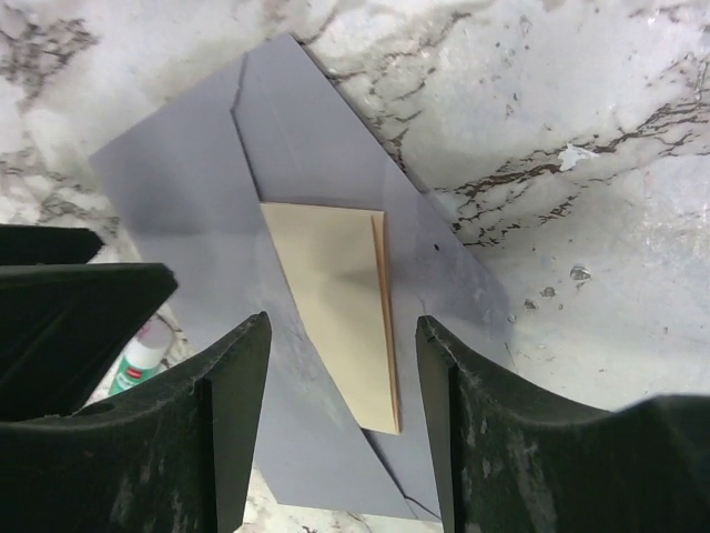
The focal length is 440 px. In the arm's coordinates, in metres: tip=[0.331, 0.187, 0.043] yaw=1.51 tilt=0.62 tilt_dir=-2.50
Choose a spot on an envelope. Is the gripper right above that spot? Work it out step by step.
Envelope: at (264, 132)
Going straight down, the gripper lands at: (375, 291)
Gap right in the image: about -0.045 m
Gap up in the image: about 0.060 m
Image right, in the arm's axes = (cos(yaw), sin(yaw)) = (cos(1.51), sin(1.51)) = (0.061, 0.998)
Image up, in the arm's axes = (-sin(yaw), cos(yaw)) = (-0.998, 0.061)
Move = gap right * image right + gap up * image up = -0.045 * (0.061, 0.998) + 0.060 * (-0.998, 0.061) = (-0.063, -0.041) m
Target = tip + move = (0.331, 0.187) + (-0.063, -0.041) = (0.268, 0.146) m
Length of the move = sqrt((-0.063)^2 + (-0.041)^2) = 0.075 m
Lined up (within 0.02 m)? 0.075 >= 0.02, so no
